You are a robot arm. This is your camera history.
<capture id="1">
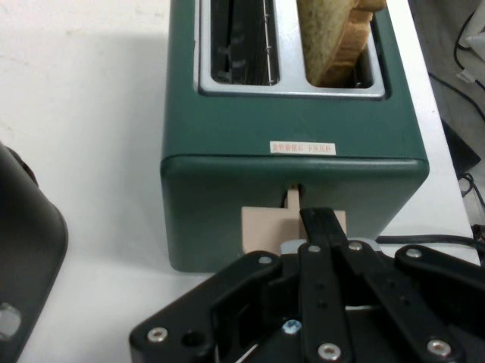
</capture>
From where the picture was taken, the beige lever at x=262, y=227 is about 211 millimeters away.
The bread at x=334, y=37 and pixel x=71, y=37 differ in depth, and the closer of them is the bread at x=334, y=37.
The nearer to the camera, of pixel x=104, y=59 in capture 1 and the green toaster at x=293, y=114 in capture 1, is the green toaster at x=293, y=114 in capture 1.
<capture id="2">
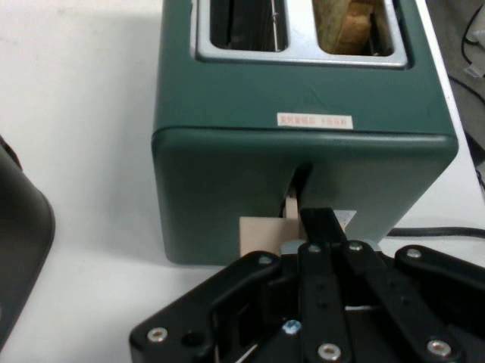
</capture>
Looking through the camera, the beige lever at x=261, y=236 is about 212 millimeters away.
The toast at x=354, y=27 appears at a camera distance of 222 millimeters.
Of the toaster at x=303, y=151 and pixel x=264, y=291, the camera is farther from the toaster at x=303, y=151.
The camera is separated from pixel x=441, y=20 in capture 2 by 1294 millimeters.
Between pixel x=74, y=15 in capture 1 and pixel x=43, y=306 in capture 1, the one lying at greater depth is pixel x=74, y=15 in capture 1.
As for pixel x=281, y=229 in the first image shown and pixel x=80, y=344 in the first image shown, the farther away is pixel x=80, y=344 in the first image shown.
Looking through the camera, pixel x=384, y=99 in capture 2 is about 189 millimeters away.
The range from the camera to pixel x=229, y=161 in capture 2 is 183 millimeters.
